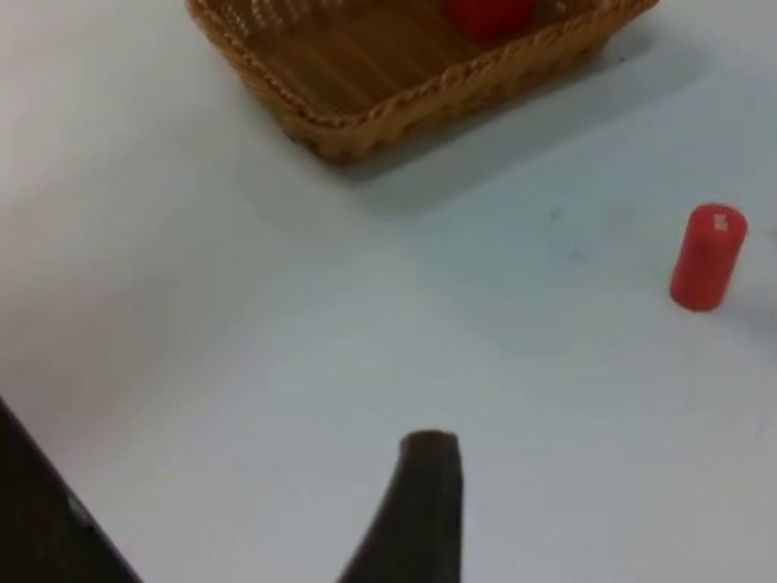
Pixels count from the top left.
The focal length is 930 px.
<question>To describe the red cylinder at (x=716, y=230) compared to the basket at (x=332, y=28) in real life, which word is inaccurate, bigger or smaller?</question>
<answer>bigger</answer>
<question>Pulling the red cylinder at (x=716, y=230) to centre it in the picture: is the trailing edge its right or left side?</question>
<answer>right</answer>
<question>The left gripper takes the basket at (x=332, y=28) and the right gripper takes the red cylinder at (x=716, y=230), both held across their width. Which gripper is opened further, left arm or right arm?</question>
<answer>left arm</answer>
